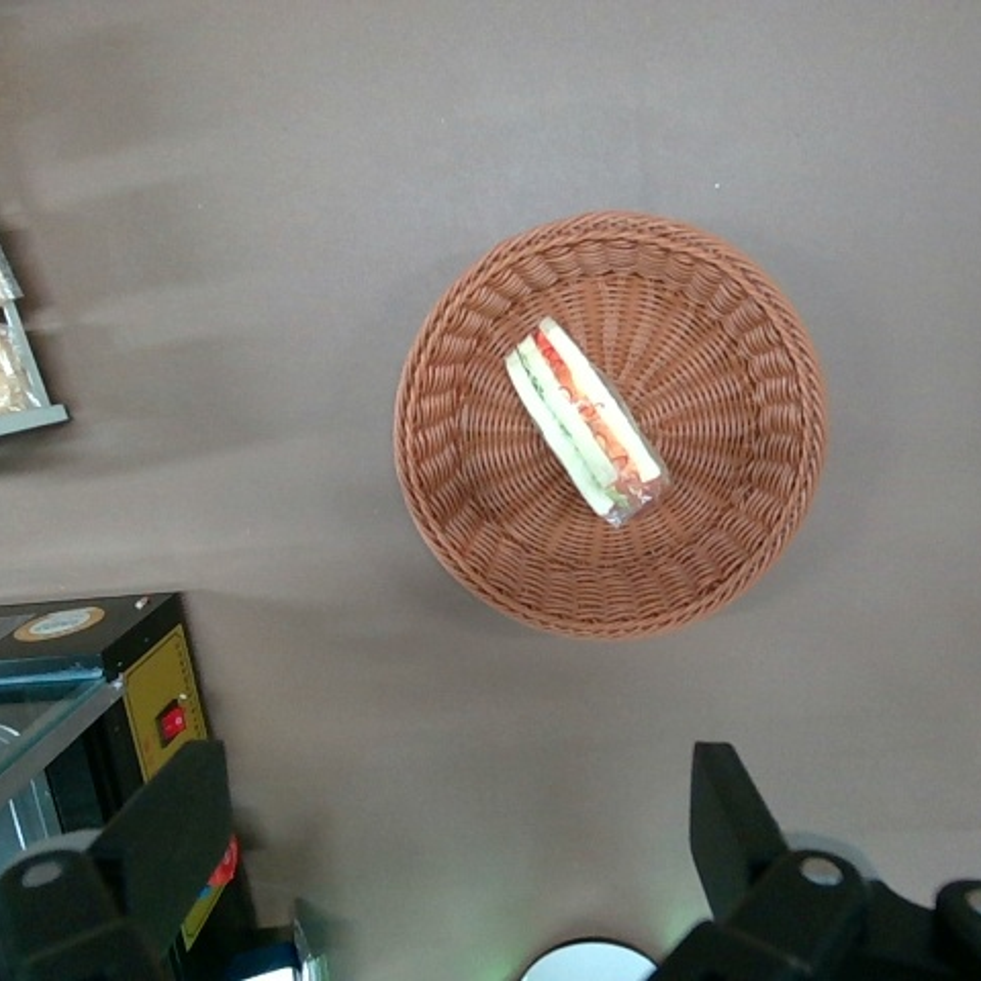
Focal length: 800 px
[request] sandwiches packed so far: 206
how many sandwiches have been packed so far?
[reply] 206 sandwiches have been packed so far.
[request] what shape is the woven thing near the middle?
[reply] round, like a shallow bowl
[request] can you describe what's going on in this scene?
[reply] a wrapped sandwich is sitting in a round wicker basket on a plain greyish-brown surface. there's a black and yellow machine with a red switch at the lower left, and part of a grey rack or tray with wrapped items at the left edge. the dark gripper fingers show at the bottom corners.
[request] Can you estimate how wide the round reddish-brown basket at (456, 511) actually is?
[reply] 292 mm
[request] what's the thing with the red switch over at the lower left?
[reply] a black machine with a yellow panel
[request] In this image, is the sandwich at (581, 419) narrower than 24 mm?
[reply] nope
